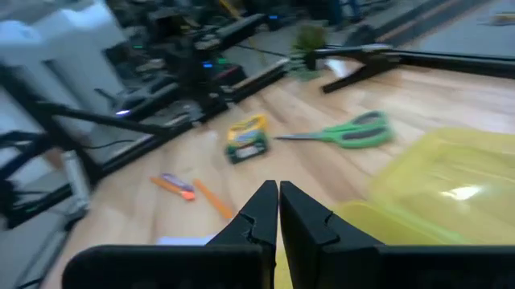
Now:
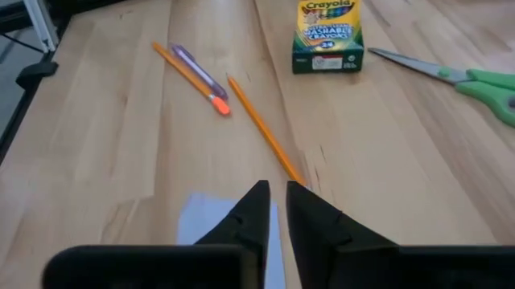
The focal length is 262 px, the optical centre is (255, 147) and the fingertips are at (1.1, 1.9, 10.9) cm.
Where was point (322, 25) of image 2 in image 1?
[243, 134]
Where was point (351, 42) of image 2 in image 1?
[257, 136]
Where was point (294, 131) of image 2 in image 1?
[231, 193]
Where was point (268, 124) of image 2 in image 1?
[217, 196]
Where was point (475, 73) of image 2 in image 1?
[325, 129]
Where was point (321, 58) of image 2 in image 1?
[242, 149]
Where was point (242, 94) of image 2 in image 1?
[202, 185]
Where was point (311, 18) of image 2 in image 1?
[237, 132]
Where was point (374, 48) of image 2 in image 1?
[277, 136]
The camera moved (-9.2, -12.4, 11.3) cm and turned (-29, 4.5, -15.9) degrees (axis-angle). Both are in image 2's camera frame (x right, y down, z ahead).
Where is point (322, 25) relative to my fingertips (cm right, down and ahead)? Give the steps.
Match in image 1: (243, 134)
Lens distortion: small
Corrected for the turn = (243, 134) rotated by (29, -4.5, 15.9) degrees = (244, -21)
Shift in x = 244 - 322 = -78 px
Pixels from centre = 244 - 255 = -11 px
Depth = (focal length * move right - pixels from centre * move ahead) / shift = (262 * (-9.2) - (-11) * 11.3) / (-78) = (-2410.4 - (-124.3)) / (-78) = -2286.1 / (-78) = 29.3 cm
Right of the camera ≈ 7.6 cm
Down from the camera ≈ -13.9 cm
From the fingertips = (right, down, depth) - fingertips = (7.6, -13.9, 29.3) - (1.1, 1.9, 10.9) = (6.5, -15.8, 18.4) cm
Between the fingers? no
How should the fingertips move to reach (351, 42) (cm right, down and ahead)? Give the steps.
Match in image 1: (257, 136)
Lens distortion: small
Corrected for the turn = (257, 136) rotated by (29, -4.5, 15.9) degrees = (259, -13)
Shift in x = 259 - 351 = -92 px
Pixels from centre = 259 - 255 = 4 px
Depth = (focal length * move right - pixels from centre * move ahead) / shift = (262 * (-9.2) - 4 * 11.3) / (-92) = (-2410.4 - 45.2) / (-92) = -2455.6 / (-92) = 26.7 cm
Right of the camera ≈ 9.8 cm
Down from the camera ≈ -10.9 cm
From the fingertips = (right, down, depth) - fingertips = (9.8, -10.9, 26.7) - (1.1, 1.9, 10.9) = (8.7, -12.8, 15.8) cm
Between the fingers? no
